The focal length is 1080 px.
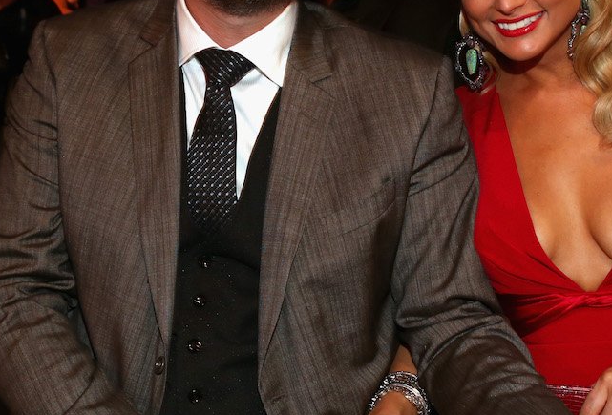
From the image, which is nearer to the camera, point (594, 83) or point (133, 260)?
point (133, 260)

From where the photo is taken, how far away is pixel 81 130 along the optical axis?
5.75 ft

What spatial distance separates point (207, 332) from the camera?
1.76m

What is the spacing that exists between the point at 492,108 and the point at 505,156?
149mm

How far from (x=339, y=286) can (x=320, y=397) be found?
180mm

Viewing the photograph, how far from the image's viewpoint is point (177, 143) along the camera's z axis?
1.74 metres

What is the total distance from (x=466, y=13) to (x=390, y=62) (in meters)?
0.49

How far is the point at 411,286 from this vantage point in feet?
5.98

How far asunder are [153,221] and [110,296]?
140 millimetres

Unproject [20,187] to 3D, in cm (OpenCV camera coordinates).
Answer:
(-46, -3, 177)

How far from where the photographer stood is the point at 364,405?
70.9 inches

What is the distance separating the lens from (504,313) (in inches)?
86.3

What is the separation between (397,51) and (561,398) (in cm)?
69

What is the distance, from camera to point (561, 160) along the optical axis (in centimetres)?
218

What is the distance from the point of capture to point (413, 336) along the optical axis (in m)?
1.84

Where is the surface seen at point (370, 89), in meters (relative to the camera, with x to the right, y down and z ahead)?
(0.11, -0.20, 1.82)

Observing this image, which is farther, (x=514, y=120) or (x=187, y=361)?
(x=514, y=120)

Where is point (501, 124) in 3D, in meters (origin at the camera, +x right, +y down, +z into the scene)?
(0.41, -0.17, 2.24)

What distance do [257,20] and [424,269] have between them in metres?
0.52

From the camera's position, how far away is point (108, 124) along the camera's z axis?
69.4 inches

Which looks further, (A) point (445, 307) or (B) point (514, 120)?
(B) point (514, 120)
